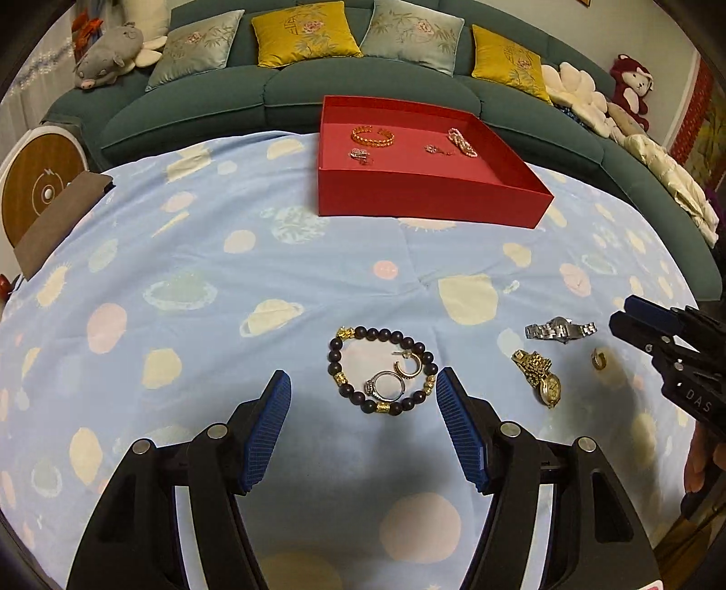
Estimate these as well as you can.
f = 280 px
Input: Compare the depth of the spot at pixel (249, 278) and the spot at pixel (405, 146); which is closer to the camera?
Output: The spot at pixel (249, 278)
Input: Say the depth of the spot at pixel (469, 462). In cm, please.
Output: 7.4 cm
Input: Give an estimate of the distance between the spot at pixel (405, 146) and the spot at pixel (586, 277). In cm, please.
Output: 28.3 cm
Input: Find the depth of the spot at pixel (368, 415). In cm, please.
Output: 15.2 cm
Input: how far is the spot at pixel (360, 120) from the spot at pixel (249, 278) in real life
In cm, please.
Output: 31.4 cm
